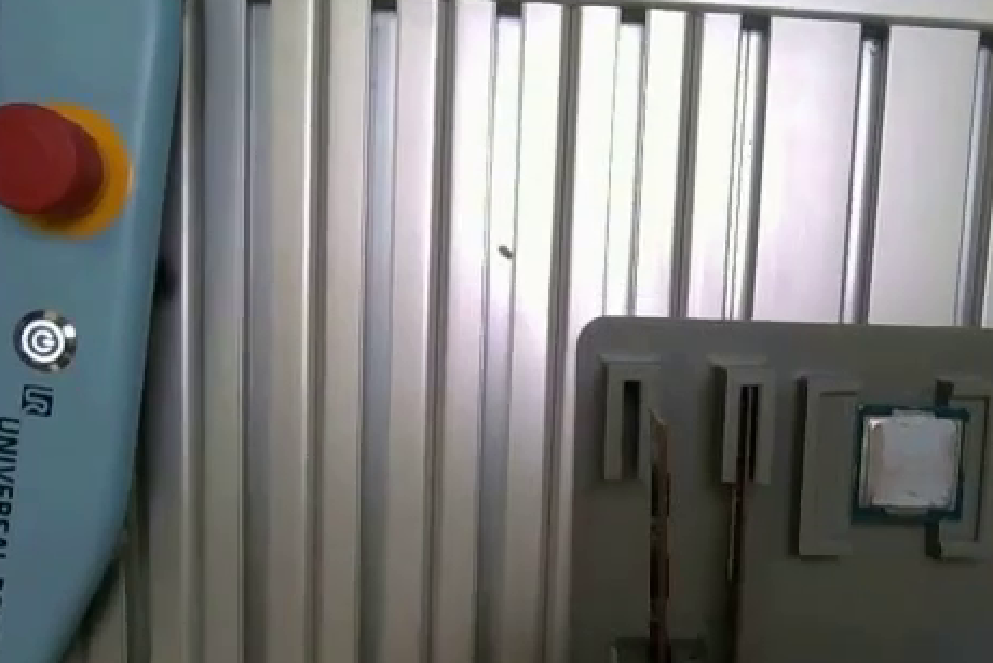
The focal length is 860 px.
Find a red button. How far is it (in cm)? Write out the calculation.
Location: (35, 160)
Edge pixels: (11, 210), (59, 115)
Size in pixels = sqrt((59 - 11)^2 + (210 - 115)^2) = 106 px
Real size ≈ 2.8 cm
Depth = focal length * real size / size in pixels = 860 * 2.8 / 106 = 22.7 cm
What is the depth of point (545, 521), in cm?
29.0
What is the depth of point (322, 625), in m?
0.291
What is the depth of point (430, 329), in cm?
28.2
